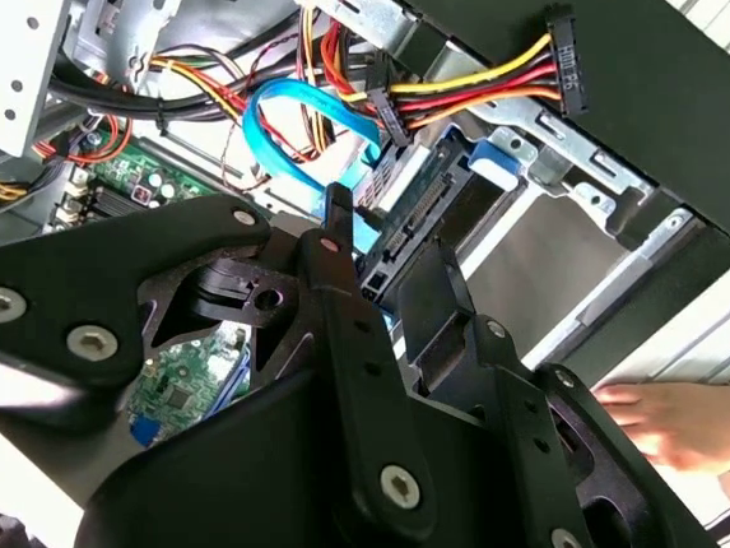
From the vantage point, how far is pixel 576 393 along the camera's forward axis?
121 millimetres

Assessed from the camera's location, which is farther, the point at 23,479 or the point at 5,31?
the point at 5,31

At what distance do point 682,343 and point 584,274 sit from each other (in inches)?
10.82

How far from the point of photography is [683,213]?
16.5cm

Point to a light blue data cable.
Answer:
[259,135]

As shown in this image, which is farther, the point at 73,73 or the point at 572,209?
the point at 572,209

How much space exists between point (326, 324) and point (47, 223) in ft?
1.081

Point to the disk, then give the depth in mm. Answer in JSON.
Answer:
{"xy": [409, 216], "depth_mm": 184}

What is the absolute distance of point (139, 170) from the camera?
0.311 m

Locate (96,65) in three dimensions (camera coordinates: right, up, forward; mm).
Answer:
(-131, 101, 239)

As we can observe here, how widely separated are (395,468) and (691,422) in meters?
0.430

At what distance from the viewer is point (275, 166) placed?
151 mm

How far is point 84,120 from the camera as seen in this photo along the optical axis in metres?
0.279

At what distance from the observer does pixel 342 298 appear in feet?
0.326

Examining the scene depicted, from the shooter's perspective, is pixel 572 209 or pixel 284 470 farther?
pixel 572 209

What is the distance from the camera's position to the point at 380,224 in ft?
0.621

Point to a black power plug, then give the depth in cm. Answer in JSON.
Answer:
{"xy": [562, 61], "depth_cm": 12.1}

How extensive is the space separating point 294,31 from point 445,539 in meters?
0.265

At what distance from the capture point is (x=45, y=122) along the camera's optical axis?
0.788 feet

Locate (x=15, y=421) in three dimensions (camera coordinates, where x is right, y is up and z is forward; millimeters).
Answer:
(-44, -19, 62)
